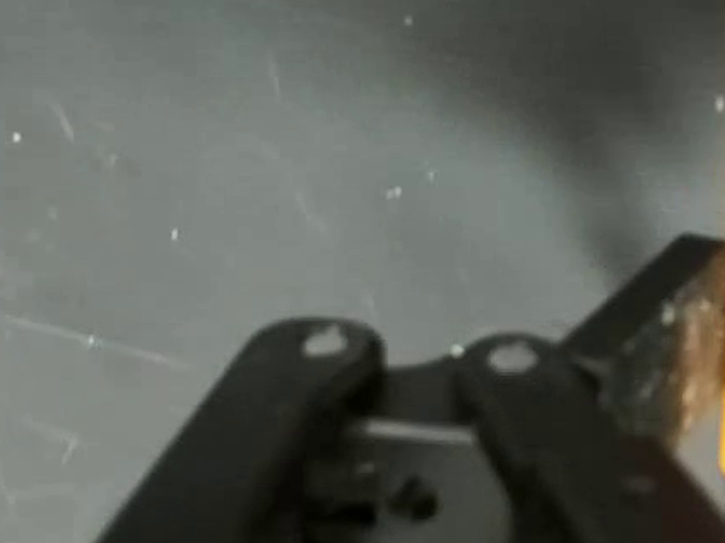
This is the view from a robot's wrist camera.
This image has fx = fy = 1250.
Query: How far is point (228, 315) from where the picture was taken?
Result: Point (228, 315) appears at a camera distance of 220 millimetres.
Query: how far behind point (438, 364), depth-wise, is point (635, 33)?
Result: Measured from the camera, point (635, 33) sits behind point (438, 364) by 62 millimetres.
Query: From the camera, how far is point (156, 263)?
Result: The depth of point (156, 263) is 217 millimetres.
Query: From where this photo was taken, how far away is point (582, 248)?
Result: The distance between the camera and point (582, 248) comes out to 205 millimetres.
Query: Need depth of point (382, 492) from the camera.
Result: Point (382, 492) lies at roughly 106 millimetres from the camera.
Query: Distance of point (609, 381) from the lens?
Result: From where the picture was taken, point (609, 381) is about 127 millimetres away.
